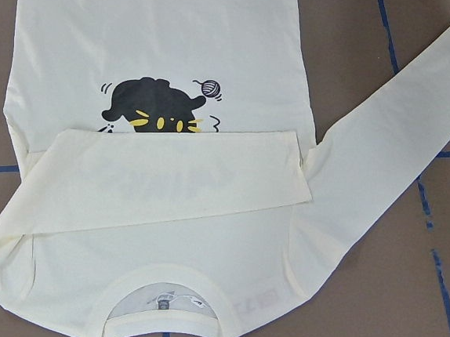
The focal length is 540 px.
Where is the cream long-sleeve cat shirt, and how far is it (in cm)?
(183, 189), 80.6 cm
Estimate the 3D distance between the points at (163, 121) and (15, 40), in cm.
29.1
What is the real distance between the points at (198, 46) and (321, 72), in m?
0.21
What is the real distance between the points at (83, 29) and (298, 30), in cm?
37.0
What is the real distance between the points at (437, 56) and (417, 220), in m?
0.29
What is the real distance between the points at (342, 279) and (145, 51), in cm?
47.0
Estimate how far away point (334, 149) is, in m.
0.84
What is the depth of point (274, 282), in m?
0.77
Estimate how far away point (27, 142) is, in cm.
83.2
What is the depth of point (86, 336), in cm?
72.2
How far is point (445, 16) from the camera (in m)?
0.97
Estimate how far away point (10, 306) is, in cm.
72.8
